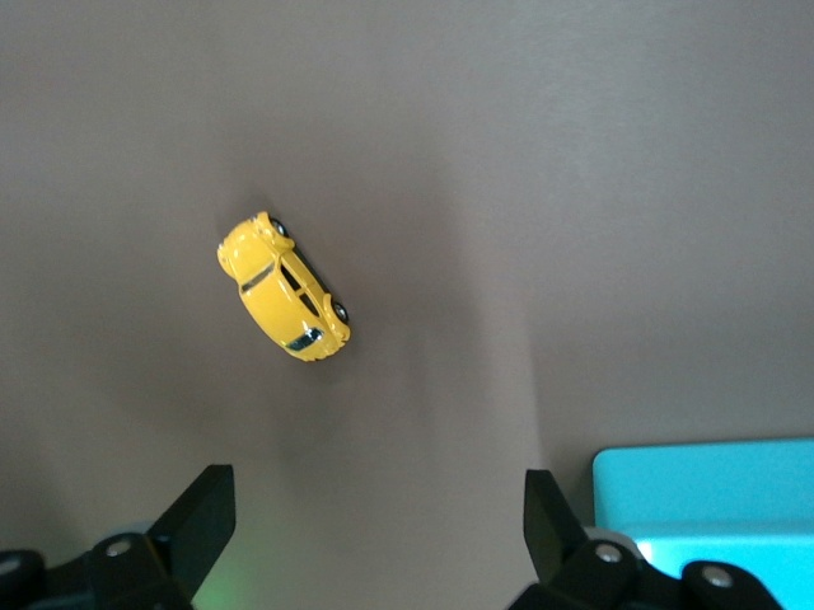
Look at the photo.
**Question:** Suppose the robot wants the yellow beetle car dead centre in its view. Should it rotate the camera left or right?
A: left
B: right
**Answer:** A

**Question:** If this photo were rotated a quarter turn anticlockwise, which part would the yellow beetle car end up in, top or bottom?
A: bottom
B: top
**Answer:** A

